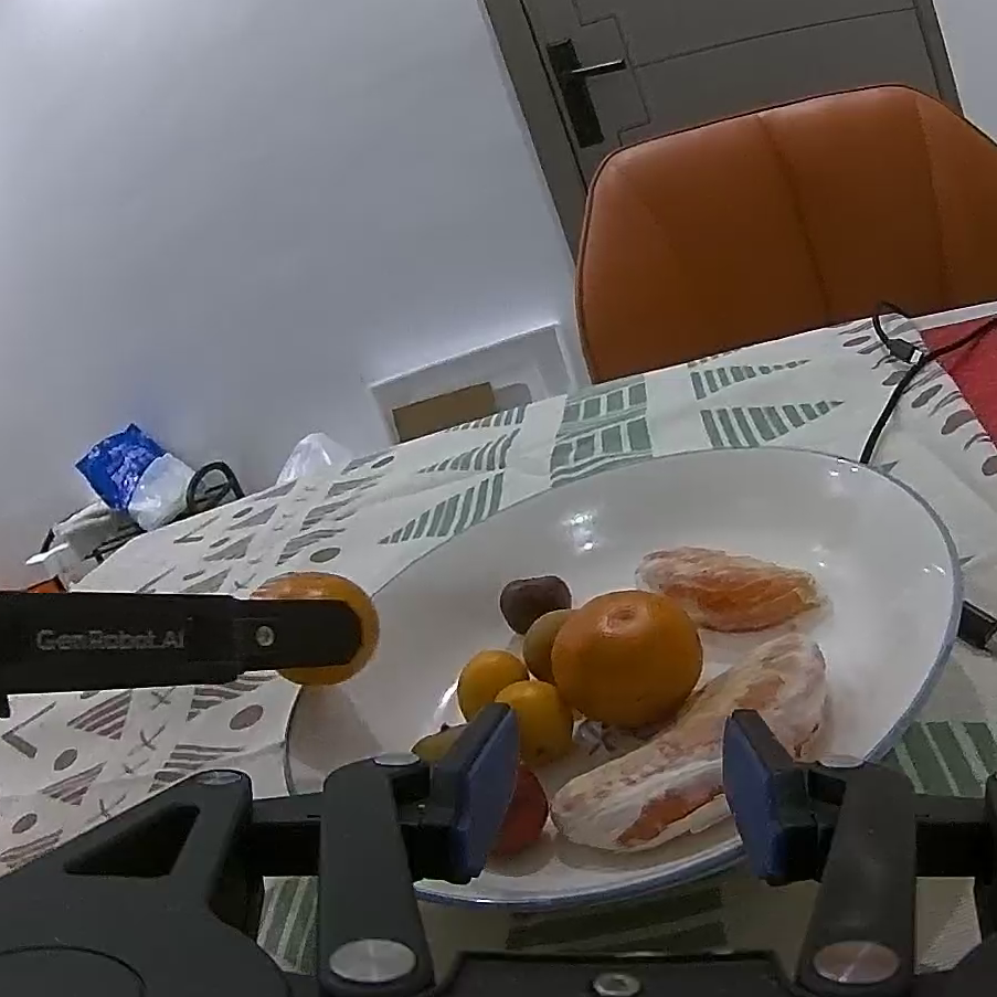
Query: How wide is the orange at (626, 657), for grasping purposes (millimetres)? Tell me briefly.
Result: 41 mm
Query: What's the range from the camera to the plate (millimetres)? Tell me briefly.
Result: Depth: 259 mm.
Query: Distance of the orange at (626, 657) from the lens (millimetres)? Tell me briefly.
Result: It's about 226 mm away.
